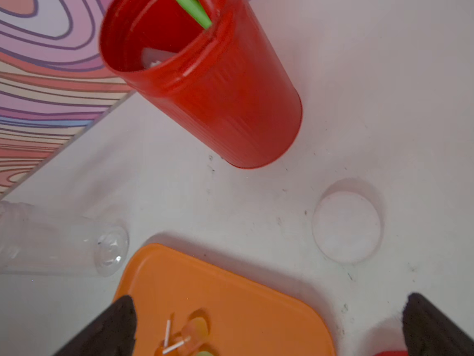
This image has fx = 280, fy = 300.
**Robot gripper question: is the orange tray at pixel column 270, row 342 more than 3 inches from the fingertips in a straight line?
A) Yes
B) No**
A

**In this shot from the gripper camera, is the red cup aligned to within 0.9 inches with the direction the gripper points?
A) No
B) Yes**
A

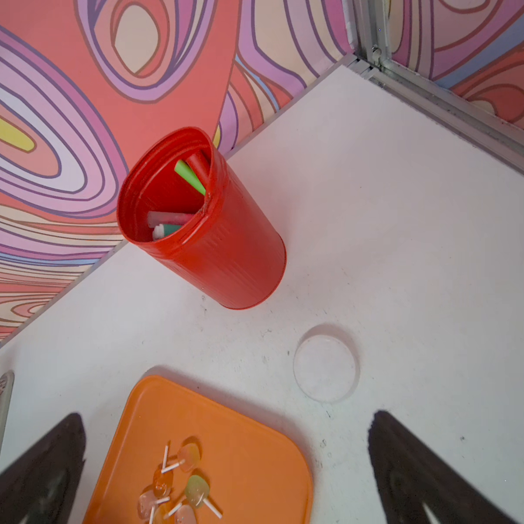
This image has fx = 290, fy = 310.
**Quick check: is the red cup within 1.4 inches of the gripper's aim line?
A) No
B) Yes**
B

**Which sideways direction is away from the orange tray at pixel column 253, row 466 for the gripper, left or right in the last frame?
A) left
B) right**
A

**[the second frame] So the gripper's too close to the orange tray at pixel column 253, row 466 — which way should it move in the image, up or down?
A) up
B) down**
A

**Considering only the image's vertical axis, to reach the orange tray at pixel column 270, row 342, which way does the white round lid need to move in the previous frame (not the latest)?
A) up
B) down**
B

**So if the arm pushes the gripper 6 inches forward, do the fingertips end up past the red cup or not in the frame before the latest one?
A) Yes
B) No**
A

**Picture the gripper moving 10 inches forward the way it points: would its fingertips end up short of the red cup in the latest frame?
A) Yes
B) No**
B

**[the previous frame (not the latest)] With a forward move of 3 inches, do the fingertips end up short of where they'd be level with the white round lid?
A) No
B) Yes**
B

